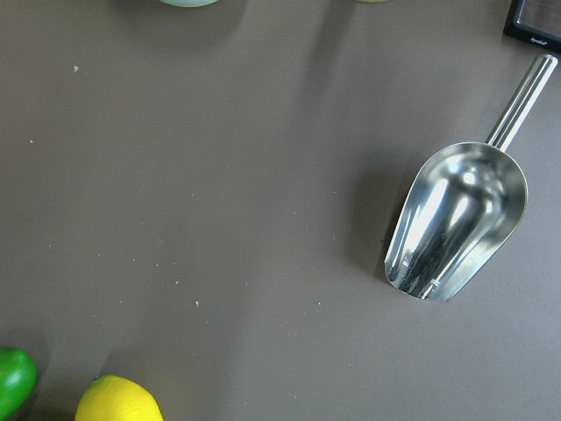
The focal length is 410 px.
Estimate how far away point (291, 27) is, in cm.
40.6
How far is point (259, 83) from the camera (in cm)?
39.9
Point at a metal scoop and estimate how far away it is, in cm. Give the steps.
Location: (465, 205)
Endpoints: (447, 147), (522, 214)
Size in pixels = √((522 − 447)² + (214 − 147)²) = 101 px
Actual size ≈ 8.6 cm
Distance from the camera = focal length × actual size / size in pixels = 410 × 8.6 / 101 = 34.9 cm
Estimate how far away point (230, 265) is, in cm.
38.3
